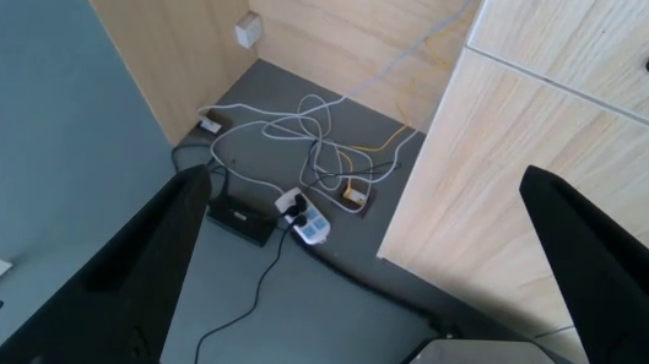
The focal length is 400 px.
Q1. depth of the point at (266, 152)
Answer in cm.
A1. 122.3

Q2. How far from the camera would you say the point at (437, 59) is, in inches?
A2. 40.5

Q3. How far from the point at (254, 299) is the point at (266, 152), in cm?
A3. 42.7

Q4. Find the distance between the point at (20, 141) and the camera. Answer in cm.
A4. 127.2

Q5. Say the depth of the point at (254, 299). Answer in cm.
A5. 104.2

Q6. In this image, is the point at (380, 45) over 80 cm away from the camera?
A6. Yes.

